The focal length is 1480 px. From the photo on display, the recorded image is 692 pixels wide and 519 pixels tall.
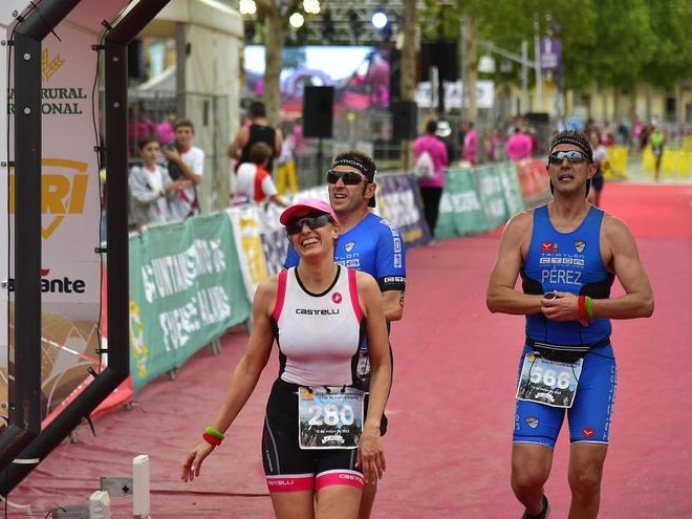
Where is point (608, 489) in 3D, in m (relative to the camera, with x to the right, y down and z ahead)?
(1.56, 1.36, 8.83)

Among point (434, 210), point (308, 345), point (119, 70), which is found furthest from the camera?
point (434, 210)

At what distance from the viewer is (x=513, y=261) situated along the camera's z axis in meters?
6.80

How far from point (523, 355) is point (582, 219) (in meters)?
0.68

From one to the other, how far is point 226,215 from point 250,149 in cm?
413

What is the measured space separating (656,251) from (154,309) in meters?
14.4

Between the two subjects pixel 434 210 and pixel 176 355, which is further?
pixel 434 210

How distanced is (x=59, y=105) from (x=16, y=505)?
2.27m

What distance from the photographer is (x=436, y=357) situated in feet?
45.3

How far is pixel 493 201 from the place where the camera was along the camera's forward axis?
30.9 metres

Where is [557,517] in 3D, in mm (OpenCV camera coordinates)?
(1164, 1421, 8193)

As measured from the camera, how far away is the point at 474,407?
37.4 ft

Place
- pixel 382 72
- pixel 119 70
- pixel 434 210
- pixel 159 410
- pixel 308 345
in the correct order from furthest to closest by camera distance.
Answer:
pixel 382 72 → pixel 434 210 → pixel 159 410 → pixel 119 70 → pixel 308 345

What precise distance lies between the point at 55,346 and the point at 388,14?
39.2 metres

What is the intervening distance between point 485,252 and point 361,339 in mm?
18809

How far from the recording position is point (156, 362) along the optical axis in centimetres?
1199

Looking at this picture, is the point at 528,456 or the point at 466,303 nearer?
the point at 528,456

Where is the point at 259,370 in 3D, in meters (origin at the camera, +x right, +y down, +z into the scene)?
(-0.35, 0.45, 6.03)

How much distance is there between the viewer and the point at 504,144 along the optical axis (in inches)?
1987

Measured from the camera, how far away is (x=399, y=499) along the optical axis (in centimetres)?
862

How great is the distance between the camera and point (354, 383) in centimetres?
593

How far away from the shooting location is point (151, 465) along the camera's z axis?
9479 mm

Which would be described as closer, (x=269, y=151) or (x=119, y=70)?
(x=119, y=70)
